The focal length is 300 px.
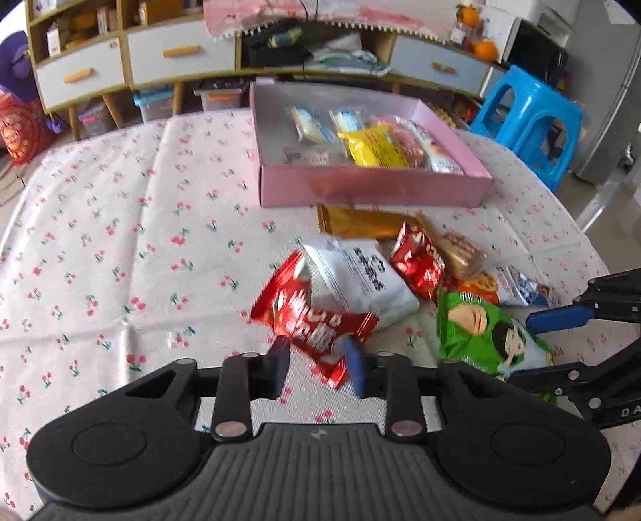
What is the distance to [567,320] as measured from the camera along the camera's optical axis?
15.8 centimetres

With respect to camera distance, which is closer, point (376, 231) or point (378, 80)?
point (376, 231)

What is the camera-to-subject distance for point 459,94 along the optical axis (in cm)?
122.5

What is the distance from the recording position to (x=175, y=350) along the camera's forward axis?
0.558 feet

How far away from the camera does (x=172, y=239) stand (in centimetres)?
21.8

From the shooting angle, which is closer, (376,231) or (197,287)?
(197,287)

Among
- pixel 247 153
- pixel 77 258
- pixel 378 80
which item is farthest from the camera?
pixel 378 80

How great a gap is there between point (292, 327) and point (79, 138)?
4.121ft

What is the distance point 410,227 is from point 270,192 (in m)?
0.114

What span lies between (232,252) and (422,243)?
5.54 inches

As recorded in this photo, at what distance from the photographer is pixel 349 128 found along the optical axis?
31.6 centimetres

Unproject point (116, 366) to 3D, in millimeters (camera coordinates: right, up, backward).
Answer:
(-131, -61, -156)

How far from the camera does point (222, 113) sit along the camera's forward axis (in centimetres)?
34.4

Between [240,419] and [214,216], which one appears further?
[214,216]

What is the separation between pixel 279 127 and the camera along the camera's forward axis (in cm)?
33.2

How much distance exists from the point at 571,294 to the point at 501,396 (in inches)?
12.17

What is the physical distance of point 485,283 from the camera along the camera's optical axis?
8.94 inches

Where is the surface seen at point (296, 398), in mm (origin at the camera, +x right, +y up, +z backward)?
(-13, -75, -165)

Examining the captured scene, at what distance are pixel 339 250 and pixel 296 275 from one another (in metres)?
0.061

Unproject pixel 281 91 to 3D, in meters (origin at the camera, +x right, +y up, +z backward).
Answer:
(-0.046, 0.231, -0.330)

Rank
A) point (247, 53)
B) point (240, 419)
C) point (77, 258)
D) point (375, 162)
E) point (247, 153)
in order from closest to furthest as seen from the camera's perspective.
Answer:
1. point (240, 419)
2. point (77, 258)
3. point (375, 162)
4. point (247, 153)
5. point (247, 53)

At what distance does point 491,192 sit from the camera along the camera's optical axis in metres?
0.336

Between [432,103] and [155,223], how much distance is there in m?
1.443
